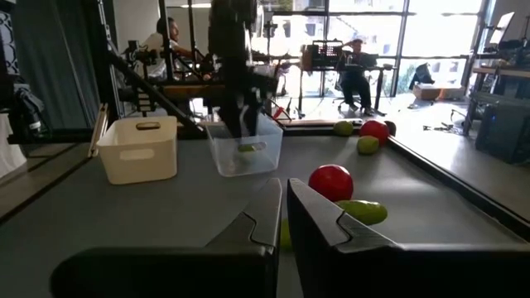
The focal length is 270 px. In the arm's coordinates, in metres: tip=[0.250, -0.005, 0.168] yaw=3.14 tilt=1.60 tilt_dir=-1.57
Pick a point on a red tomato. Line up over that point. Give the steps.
Red tomato: at (330, 179)
Going straight down, the gripper lands: below the picture
Offset right in the picture ≈ 0.089 m
Offset up in the picture ≈ 0.279 m
Picture right, in the arm's axes = (cos(yaw), sin(yaw)) = (cos(3.14), sin(3.14)) = (-1.000, 0.002)
Picture up, in the arm's axes = (-sin(yaw), cos(yaw)) = (-0.002, -1.000)
Move = offset right * picture right + offset up * picture up = 0.089 * (-1.000, 0.002) + 0.279 * (-0.002, -1.000) = (-0.090, -0.279) m
Goal = tip + move = (0.250, -0.005) + (-0.090, -0.279) = (0.160, -0.284) m
Length of the move = sqrt((-0.090)^2 + (-0.279)^2) = 0.293 m
Lined up before the move (within 0.02 m)? 0.293 >= 0.02, so no
